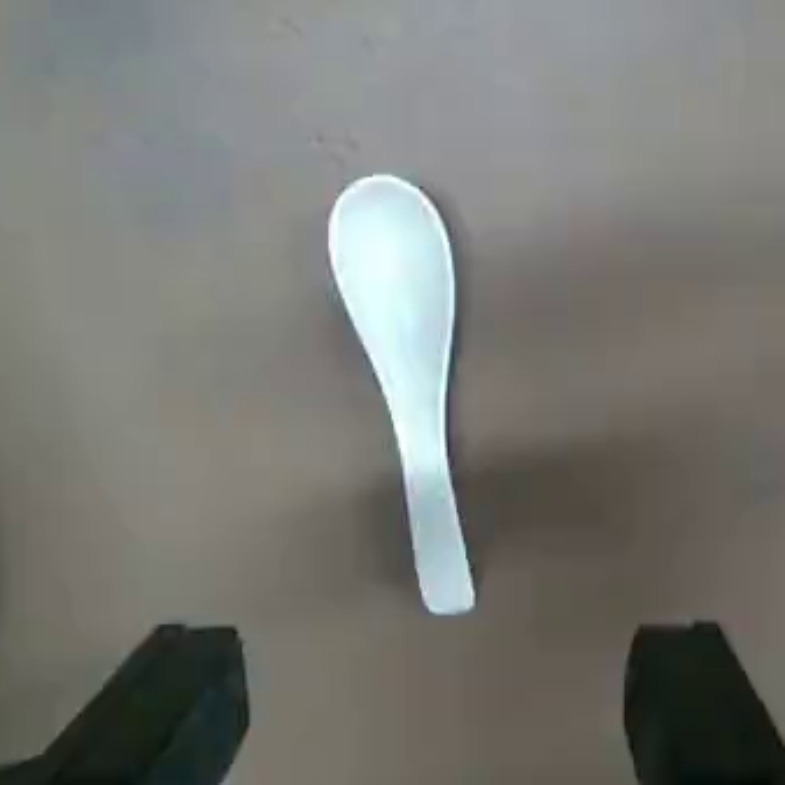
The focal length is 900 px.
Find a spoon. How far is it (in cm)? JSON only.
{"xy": [408, 378], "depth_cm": 28.3}
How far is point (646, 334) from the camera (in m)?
0.286
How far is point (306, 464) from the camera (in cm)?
29.5
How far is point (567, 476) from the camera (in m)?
0.296
